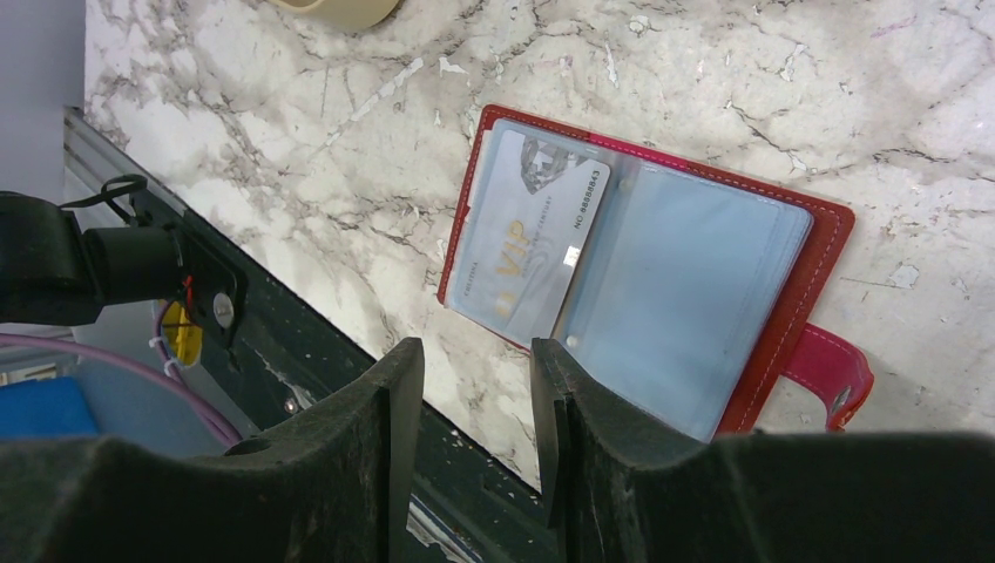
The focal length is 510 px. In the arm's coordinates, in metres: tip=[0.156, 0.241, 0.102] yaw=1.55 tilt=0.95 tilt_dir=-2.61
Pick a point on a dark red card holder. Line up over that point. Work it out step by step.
Dark red card holder: pixel (799, 352)
Going straight down, the gripper lands at: (596, 311)
Offset right in the picture ≈ 0.074 m
Offset up in the picture ≈ -0.009 m
Picture right, in the arm's axes = (cos(yaw), sin(yaw)) = (cos(1.55), sin(1.55)) = (0.021, 1.000)
Picture up, in the arm's axes = (-sin(yaw), cos(yaw)) = (-1.000, 0.021)
Move = offset right × picture right + offset up × picture up = 0.074 × (0.021, 1.000) + (-0.009) × (-1.000, 0.021) = (0.011, 0.074) m
Target = tip + move = (0.156, 0.241) + (0.011, 0.074) = (0.167, 0.315) m
Distance to move = √(0.011² + 0.074²) = 0.075 m
Lined up already (within 0.02 m)? 0.075 ≥ 0.02, so no
